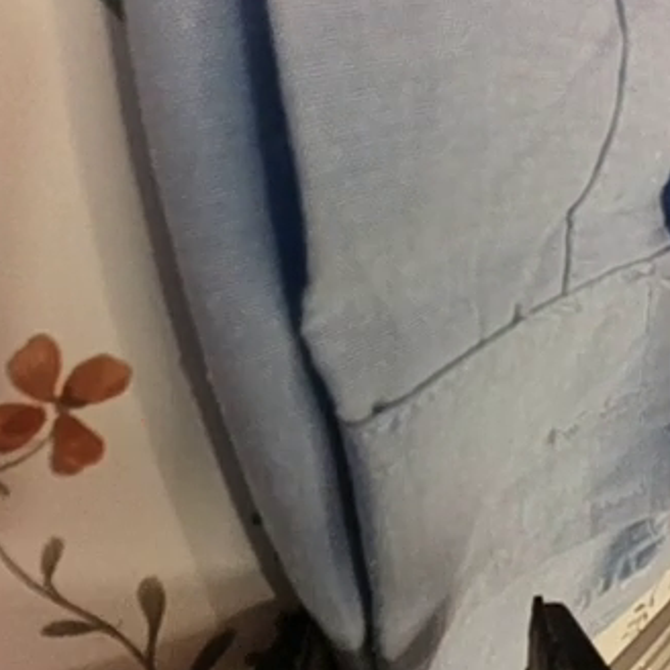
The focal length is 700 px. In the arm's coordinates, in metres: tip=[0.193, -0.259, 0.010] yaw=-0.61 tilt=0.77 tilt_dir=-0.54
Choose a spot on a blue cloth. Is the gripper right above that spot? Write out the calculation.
Blue cloth: at (568, 54)
Where the gripper would land: (411, 616)
Gap right in the picture ≈ 0.028 m
Gap up in the picture ≈ 0.077 m
Picture right, in the arm's axes = (cos(yaw), sin(yaw)) = (cos(-0.61), sin(-0.61)) = (0.820, -0.573)
Picture up, in the arm's axes = (-sin(yaw), cos(yaw)) = (0.573, 0.820)
Move = gap right × picture right + gap up × picture up = 0.028 × (0.820, -0.573) + 0.077 × (0.573, 0.820) = (0.067, 0.047) m
New position = tip + move = (0.193, -0.259) + (0.067, 0.047) = (0.260, -0.212) m
Distance to move = √(0.067² + 0.047²) = 0.082 m
Lined up (within 0.02 m)? 0.082 ≥ 0.02, so no
